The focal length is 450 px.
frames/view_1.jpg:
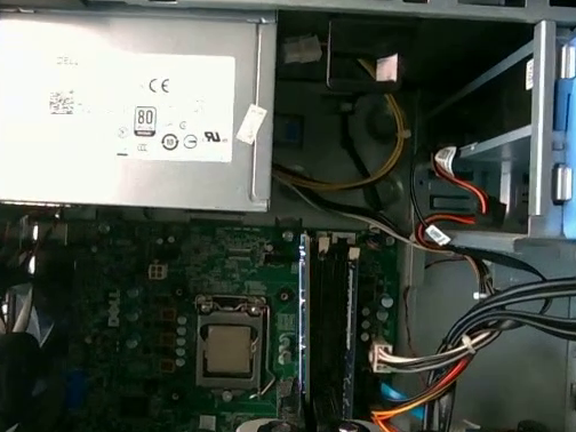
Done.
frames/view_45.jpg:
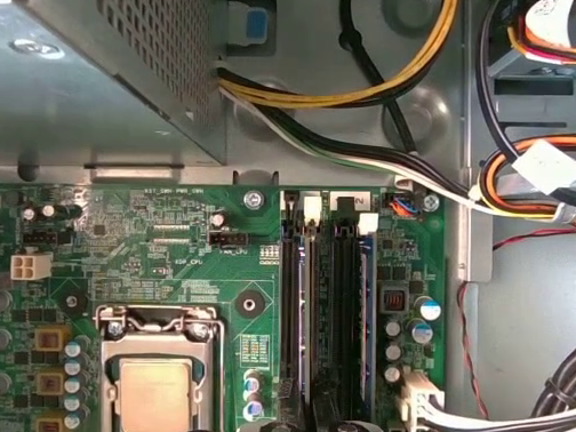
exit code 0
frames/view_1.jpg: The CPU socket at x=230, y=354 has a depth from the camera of 31.5 centimetres.
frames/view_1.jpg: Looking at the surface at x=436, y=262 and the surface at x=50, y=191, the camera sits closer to the surface at x=50, y=191.
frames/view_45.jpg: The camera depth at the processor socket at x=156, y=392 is 18.1 centimetres.
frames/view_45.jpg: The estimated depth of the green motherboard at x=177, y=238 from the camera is 18.7 centimetres.
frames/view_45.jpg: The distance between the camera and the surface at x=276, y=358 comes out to 18.3 centimetres.
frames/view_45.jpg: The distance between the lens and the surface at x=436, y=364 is 18.2 centimetres.
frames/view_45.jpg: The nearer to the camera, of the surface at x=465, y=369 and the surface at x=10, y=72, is the surface at x=10, y=72.
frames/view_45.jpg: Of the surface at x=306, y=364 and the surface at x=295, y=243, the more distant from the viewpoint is the surface at x=295, y=243.
